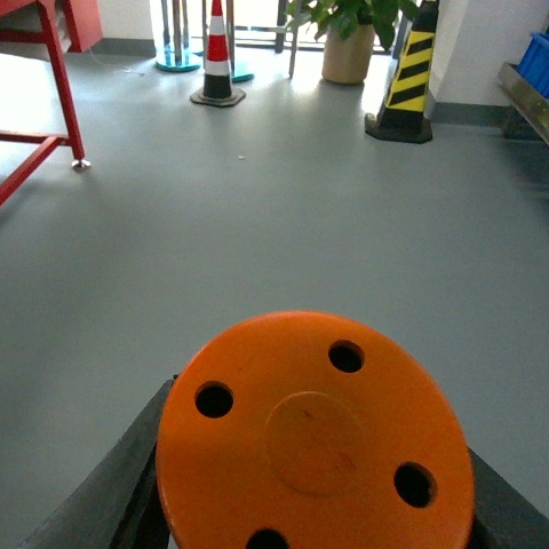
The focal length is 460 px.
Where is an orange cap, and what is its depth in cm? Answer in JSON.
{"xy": [310, 439], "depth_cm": 6.7}
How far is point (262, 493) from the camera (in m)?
0.065
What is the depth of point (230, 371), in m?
0.071
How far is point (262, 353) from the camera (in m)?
0.072
